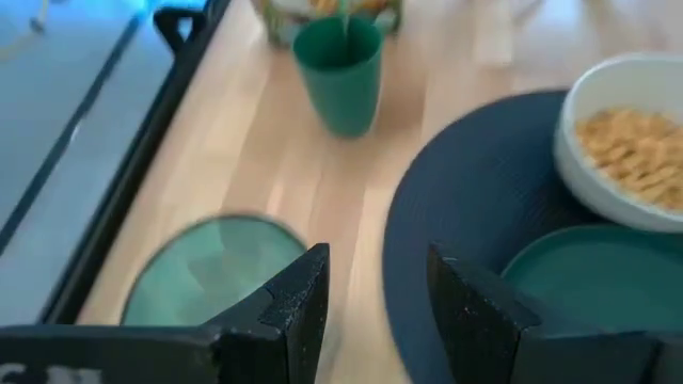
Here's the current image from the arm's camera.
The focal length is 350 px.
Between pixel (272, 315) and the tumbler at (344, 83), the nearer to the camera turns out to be pixel (272, 315).
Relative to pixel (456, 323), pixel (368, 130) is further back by twenty-nine centimetres.
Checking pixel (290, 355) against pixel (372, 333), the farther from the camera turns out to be pixel (372, 333).
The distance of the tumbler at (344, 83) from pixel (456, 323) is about twenty-four centimetres.
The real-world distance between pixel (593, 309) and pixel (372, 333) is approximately seventeen centimetres.
